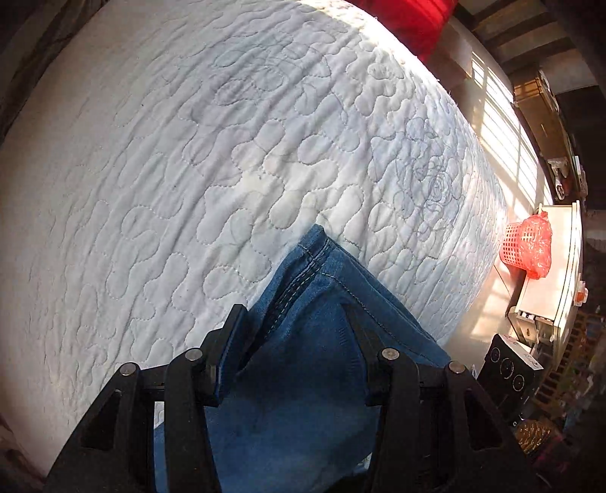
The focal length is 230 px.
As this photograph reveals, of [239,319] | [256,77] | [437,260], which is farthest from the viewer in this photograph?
[437,260]

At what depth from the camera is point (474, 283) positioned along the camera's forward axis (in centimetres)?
18.4

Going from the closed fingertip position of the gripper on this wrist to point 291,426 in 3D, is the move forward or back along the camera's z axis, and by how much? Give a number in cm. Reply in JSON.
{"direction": "back", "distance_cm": 2.7}

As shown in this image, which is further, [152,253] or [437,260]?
[437,260]

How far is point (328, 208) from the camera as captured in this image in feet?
0.458

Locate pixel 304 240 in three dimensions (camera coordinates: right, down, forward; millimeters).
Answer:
(7, -5, 130)

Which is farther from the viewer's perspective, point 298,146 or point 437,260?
point 437,260

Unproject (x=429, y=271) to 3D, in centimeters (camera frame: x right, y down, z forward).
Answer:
(11.0, 1.8, 16.4)

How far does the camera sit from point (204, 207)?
0.413 feet

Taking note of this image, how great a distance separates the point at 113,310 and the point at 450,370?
18.4 centimetres

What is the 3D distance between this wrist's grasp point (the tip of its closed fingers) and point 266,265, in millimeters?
30

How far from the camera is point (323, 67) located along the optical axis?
5.06 inches

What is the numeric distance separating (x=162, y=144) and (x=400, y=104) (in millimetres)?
175

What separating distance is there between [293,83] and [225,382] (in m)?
0.168

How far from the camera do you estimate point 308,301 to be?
0.120m

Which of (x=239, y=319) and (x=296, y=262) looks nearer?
(x=239, y=319)

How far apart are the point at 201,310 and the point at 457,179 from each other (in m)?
0.227

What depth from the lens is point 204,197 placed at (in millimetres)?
125

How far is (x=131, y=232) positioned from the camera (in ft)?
0.387

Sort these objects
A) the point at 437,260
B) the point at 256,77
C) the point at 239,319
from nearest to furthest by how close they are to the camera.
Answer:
the point at 239,319 < the point at 256,77 < the point at 437,260

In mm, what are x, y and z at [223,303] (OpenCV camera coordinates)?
(-41, 33, 133)

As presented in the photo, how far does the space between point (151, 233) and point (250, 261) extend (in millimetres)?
63

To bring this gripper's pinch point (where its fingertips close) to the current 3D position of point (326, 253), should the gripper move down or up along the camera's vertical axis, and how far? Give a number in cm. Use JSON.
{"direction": "up", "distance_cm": 3.2}

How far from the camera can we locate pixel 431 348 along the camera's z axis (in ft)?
0.435

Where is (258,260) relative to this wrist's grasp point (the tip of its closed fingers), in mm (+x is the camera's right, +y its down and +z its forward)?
(-19, -28, 4)

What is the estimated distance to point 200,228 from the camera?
127 millimetres

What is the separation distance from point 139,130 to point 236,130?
0.217ft
